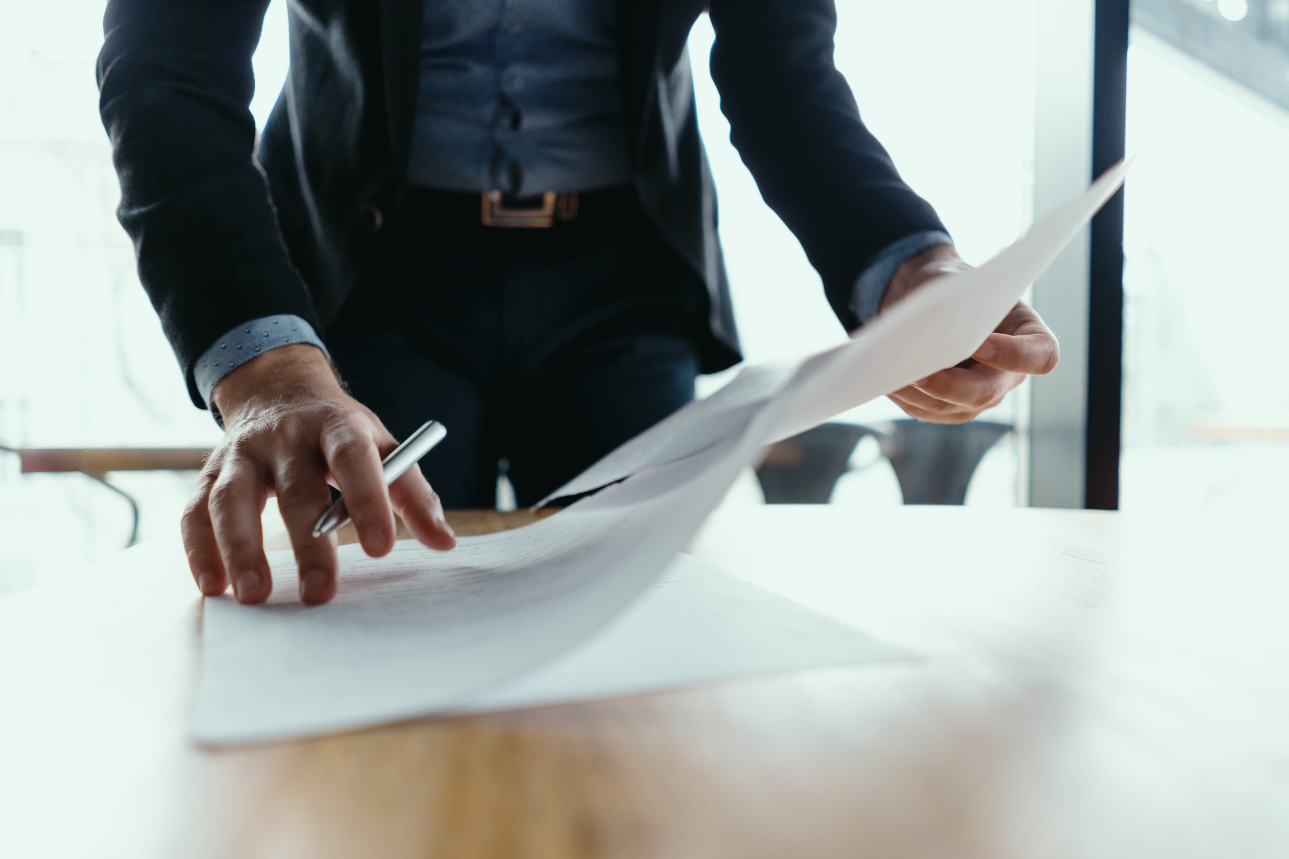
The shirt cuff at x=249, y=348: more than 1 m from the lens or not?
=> no
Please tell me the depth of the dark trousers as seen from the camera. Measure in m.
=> 0.982 m
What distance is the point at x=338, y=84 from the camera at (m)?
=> 0.880 m
